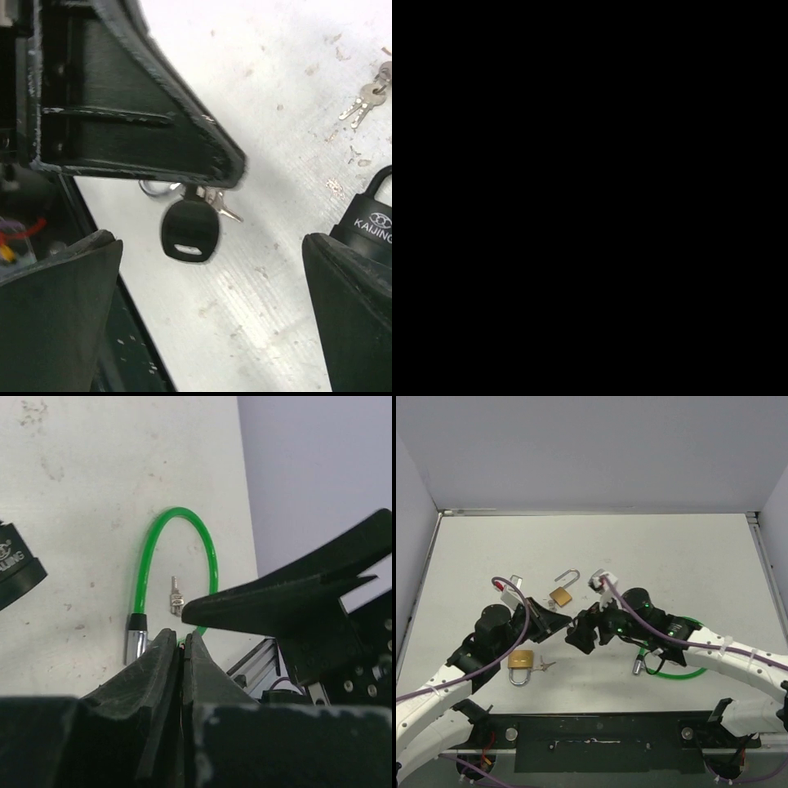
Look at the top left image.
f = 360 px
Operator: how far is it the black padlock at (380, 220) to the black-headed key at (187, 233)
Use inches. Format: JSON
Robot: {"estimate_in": 7.1}
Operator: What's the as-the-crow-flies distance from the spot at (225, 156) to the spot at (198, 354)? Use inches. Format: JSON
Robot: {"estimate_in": 9.6}
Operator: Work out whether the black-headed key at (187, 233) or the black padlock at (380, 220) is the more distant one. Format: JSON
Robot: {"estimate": "black padlock"}
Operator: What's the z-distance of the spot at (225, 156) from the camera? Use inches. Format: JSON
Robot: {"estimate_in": 5.6}
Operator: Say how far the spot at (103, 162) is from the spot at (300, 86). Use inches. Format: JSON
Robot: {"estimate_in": 10.4}
